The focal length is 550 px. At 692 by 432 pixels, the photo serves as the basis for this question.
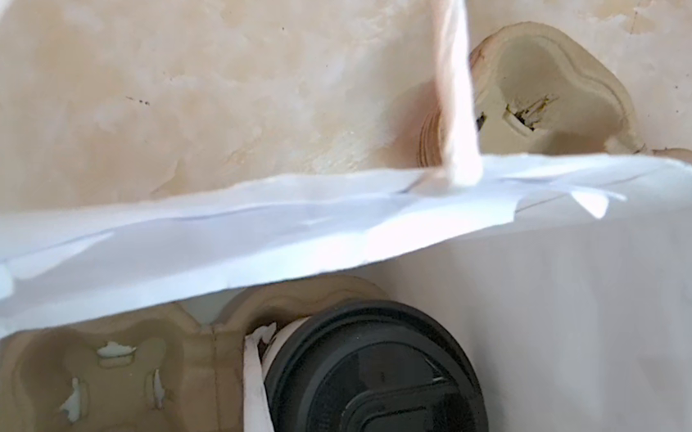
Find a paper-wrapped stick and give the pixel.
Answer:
[261, 410]

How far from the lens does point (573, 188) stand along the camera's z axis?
0.331ft

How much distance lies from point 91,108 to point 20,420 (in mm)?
167

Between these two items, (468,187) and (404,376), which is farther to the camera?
(404,376)

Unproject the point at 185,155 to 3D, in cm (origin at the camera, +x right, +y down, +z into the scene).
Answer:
(-10.0, -3.5, 33.0)

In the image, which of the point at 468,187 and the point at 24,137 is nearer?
the point at 468,187

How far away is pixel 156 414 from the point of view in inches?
12.05

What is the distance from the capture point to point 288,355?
0.635ft

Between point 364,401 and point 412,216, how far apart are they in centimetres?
10.7

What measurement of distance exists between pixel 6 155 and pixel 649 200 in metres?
0.32

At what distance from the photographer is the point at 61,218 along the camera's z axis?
0.07 m

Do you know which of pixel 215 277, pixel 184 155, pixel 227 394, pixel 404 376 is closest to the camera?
pixel 215 277

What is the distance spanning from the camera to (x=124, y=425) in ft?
1.00

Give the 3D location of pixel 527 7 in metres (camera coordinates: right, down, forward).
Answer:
(0.124, -0.137, 0.403)

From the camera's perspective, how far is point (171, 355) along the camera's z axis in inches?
11.55

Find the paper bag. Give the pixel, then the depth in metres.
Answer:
(613, 366), 0.153 metres

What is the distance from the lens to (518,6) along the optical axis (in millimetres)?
401

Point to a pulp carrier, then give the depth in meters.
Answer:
(103,426), 0.304 meters

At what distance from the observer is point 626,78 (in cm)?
42.0
